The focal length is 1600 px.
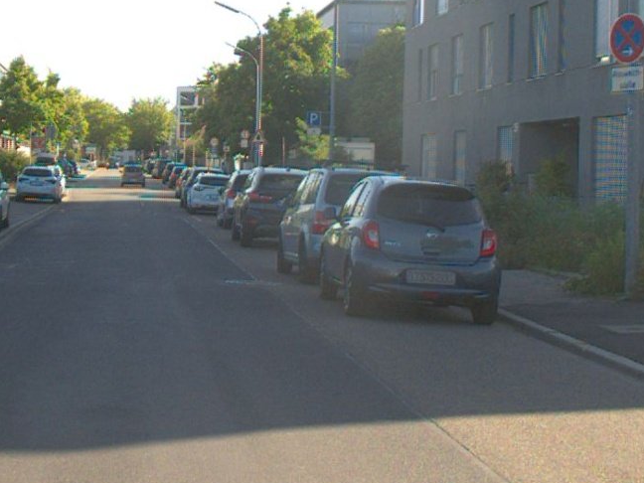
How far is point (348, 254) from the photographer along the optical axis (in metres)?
18.1

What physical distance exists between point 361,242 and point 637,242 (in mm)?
8488

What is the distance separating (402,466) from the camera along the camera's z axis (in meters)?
8.63

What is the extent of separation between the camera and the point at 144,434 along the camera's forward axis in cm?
931

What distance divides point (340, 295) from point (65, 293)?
11.8 ft

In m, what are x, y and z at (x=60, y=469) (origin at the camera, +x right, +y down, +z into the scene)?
(-1.34, 1.11, 8.15)

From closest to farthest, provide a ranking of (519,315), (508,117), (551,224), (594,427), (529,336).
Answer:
1. (594,427)
2. (529,336)
3. (519,315)
4. (551,224)
5. (508,117)

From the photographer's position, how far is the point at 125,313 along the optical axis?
1669cm

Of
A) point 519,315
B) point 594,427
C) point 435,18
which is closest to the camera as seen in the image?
point 594,427

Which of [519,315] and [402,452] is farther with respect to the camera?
[519,315]

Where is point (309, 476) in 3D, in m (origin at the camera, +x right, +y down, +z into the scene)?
(-0.07, 1.13, 8.25)

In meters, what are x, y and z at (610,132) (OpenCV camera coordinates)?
(8.54, -3.11, 48.77)

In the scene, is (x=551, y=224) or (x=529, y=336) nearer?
(x=529, y=336)

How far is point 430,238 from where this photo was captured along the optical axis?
17.6 m

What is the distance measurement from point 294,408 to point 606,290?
10.8 metres

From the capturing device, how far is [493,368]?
44.8 ft

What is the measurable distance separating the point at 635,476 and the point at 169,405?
320 centimetres

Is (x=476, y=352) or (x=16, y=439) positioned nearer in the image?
(x=16, y=439)

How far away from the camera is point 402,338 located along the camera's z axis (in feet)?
51.1

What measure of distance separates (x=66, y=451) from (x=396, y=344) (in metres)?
6.67

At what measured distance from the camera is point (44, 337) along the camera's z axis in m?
14.4

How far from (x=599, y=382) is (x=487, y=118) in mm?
51411

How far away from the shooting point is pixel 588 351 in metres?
15.6
